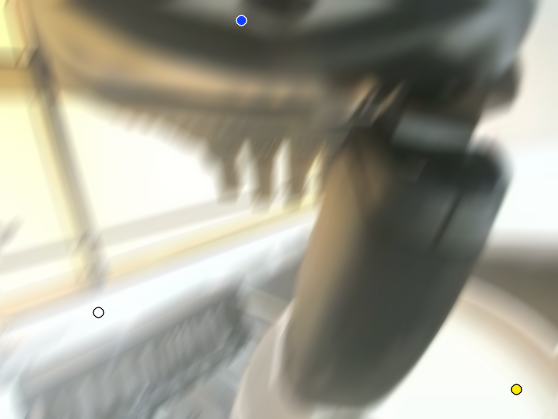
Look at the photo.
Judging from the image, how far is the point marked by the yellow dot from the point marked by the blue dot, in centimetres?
20 cm
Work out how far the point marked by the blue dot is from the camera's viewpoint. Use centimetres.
4 cm
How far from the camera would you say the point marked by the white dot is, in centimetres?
26 cm
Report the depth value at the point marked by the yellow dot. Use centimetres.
14 cm
